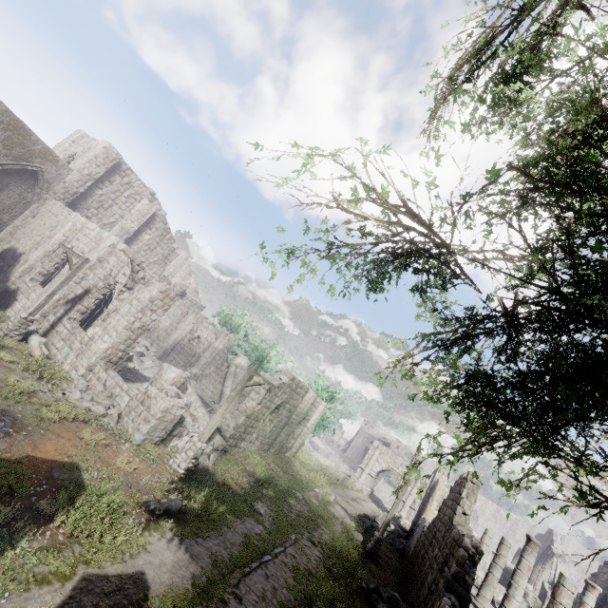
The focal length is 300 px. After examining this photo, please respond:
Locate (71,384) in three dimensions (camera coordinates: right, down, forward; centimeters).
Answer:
(-961, 332, 1258)

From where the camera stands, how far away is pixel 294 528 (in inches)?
543

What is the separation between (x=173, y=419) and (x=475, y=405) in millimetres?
12129

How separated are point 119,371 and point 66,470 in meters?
8.20

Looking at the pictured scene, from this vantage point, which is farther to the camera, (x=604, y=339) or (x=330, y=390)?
(x=330, y=390)

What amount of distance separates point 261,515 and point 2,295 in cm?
1953

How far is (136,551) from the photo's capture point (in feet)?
22.5

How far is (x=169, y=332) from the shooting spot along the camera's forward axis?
3200cm

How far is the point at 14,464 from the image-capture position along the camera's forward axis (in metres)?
6.85

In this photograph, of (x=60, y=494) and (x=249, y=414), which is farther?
(x=249, y=414)

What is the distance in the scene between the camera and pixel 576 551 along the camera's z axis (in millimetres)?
70000

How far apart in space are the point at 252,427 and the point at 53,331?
12.2 meters

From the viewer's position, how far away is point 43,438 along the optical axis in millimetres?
8414

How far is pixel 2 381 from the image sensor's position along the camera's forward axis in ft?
31.9

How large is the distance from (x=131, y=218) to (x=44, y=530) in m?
26.5

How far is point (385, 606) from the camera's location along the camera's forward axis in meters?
12.2

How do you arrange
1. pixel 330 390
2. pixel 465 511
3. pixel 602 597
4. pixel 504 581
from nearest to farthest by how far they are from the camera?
pixel 465 511, pixel 602 597, pixel 504 581, pixel 330 390

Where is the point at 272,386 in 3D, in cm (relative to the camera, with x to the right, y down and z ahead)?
(-130, 336, 1244)

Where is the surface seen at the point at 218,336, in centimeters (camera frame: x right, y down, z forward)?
(-845, 322, 2989)

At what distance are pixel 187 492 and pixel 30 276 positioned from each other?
55.3 ft

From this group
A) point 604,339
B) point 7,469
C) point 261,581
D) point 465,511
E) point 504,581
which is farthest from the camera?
point 504,581

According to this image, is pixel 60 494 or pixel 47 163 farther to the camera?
pixel 47 163

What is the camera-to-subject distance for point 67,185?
74.4 ft
